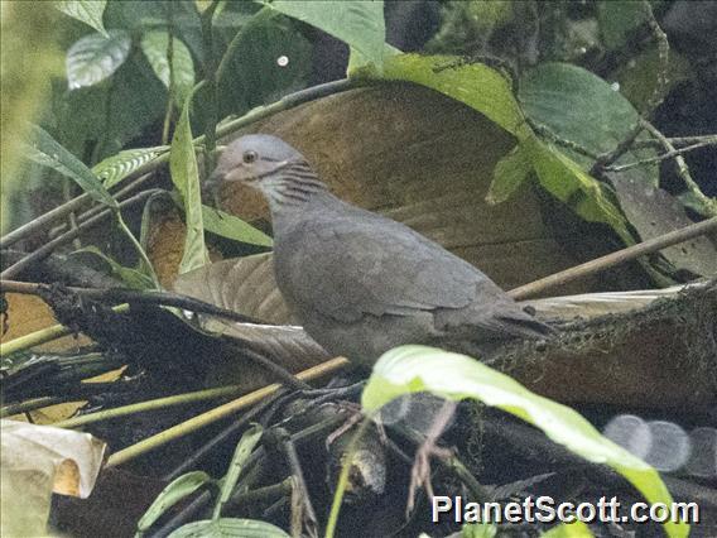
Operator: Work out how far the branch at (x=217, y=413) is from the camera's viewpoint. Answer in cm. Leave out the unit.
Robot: 112.2
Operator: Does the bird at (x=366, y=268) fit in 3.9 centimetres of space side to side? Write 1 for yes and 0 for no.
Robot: 0
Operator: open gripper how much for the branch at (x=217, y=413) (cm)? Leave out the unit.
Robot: 0.8
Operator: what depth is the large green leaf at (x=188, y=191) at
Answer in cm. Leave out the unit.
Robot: 121.0
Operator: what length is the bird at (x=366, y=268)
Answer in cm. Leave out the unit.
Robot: 24.3
